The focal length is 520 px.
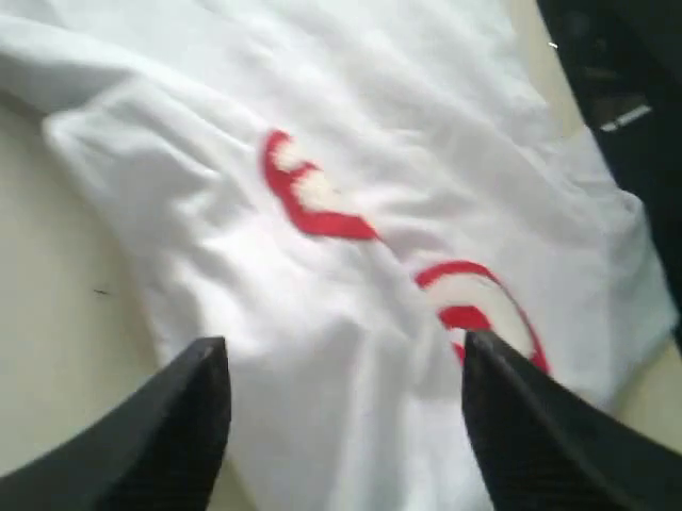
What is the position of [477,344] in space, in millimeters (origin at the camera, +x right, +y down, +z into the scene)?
(28, 23, 107)

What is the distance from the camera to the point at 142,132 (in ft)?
0.86

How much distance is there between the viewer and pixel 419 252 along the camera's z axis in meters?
0.31

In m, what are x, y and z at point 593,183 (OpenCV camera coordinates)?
(0.162, -0.031, 0.338)

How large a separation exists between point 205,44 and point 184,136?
0.303 feet

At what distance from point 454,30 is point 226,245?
8.89 inches

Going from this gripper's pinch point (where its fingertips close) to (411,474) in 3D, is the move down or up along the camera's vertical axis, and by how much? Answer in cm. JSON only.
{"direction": "down", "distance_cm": 8.1}

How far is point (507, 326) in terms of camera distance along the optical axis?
11.74 inches

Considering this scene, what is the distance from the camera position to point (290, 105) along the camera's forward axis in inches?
12.68

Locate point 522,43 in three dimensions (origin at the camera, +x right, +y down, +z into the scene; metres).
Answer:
(0.131, -0.135, 0.377)

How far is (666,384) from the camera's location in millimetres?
297

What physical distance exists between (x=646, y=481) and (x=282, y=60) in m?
0.31

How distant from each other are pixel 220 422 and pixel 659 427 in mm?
275

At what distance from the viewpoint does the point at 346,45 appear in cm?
33.8

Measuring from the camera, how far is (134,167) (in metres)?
0.26

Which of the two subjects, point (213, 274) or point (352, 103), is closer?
point (213, 274)

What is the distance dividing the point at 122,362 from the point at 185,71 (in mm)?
173

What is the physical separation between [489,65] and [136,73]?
0.23 meters

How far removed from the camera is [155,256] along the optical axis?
0.863ft

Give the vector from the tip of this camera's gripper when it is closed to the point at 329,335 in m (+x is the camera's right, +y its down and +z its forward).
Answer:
(-0.006, 0.018, 0.132)

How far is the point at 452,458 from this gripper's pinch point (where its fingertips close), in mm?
166

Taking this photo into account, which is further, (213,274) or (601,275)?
(601,275)

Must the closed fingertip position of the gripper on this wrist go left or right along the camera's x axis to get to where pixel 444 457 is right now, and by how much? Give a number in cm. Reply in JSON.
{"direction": "right", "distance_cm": 4.9}

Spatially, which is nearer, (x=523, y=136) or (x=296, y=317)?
(x=296, y=317)

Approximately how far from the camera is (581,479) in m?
0.07
